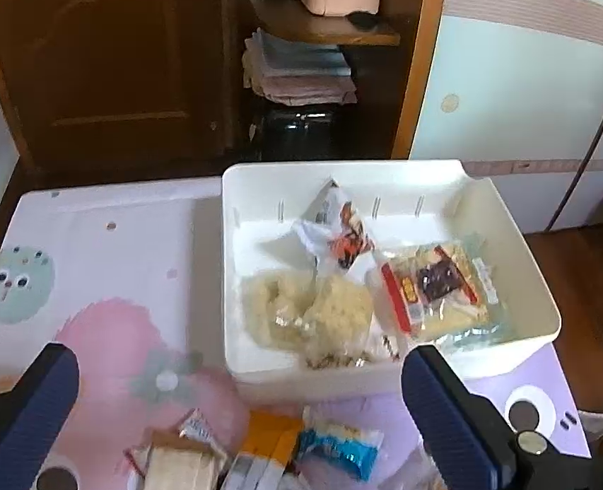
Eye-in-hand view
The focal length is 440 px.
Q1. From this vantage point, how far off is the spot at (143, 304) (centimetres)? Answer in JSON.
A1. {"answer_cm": 44.3}

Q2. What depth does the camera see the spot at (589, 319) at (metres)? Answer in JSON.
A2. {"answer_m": 1.310}

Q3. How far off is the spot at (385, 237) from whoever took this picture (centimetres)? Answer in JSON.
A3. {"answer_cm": 53.1}

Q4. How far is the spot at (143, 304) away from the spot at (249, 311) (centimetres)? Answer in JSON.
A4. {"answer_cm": 11.6}

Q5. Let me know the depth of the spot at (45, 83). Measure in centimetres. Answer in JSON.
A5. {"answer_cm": 128.4}

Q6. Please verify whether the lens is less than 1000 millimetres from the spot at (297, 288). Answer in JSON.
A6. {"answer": true}

